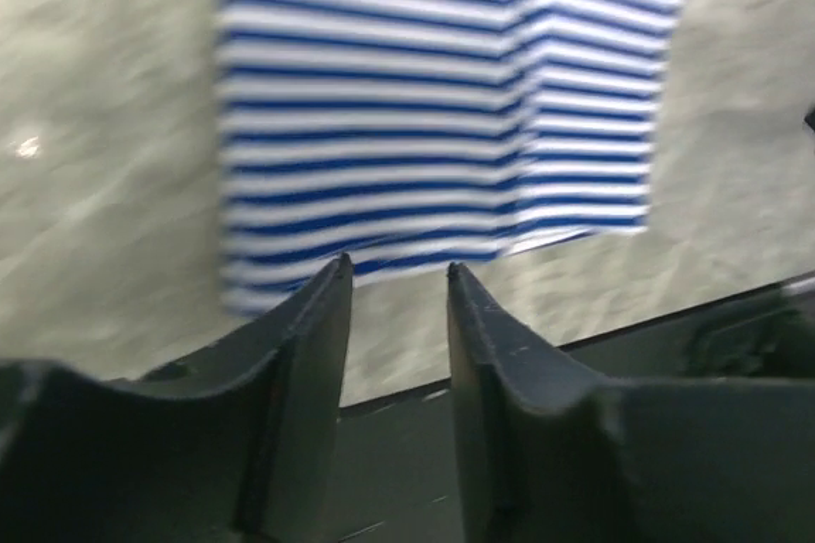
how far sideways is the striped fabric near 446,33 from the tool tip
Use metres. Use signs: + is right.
0.014
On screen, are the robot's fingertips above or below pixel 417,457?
above
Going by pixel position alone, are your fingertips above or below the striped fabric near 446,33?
below
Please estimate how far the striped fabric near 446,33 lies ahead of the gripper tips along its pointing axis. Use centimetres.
9.3
